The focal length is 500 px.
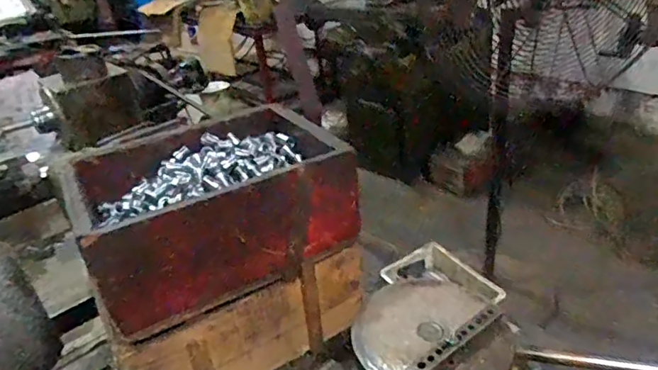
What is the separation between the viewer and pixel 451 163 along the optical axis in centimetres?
242.8

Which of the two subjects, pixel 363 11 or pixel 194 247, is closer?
pixel 194 247

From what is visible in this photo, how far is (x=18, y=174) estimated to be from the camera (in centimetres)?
109.9

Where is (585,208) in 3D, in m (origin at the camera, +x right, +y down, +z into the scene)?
(1.115, 0.103, 2.189)

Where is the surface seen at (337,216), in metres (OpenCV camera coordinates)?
(0.012, 0.044, 0.706)

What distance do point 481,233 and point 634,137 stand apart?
1006 millimetres

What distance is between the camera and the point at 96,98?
1.233m

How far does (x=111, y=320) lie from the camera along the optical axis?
0.589 metres

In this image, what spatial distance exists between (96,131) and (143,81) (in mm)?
184

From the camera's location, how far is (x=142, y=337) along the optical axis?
60.6cm

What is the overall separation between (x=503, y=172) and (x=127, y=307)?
93.99 inches

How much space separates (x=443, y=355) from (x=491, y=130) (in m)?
2.116

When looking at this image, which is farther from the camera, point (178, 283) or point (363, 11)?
point (363, 11)

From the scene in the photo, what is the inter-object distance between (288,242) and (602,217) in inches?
81.51

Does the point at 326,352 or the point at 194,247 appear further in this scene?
the point at 326,352

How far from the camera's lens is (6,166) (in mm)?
1075

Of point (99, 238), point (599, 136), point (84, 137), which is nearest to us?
point (99, 238)

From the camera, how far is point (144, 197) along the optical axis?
0.701 meters

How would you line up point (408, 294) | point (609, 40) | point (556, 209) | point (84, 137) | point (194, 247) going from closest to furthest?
point (194, 247), point (408, 294), point (84, 137), point (609, 40), point (556, 209)

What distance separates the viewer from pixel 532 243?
7.381ft

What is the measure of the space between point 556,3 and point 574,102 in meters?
1.420

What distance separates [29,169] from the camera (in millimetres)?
1172

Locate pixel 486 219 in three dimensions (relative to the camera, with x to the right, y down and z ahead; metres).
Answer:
(0.690, 0.150, 2.201)
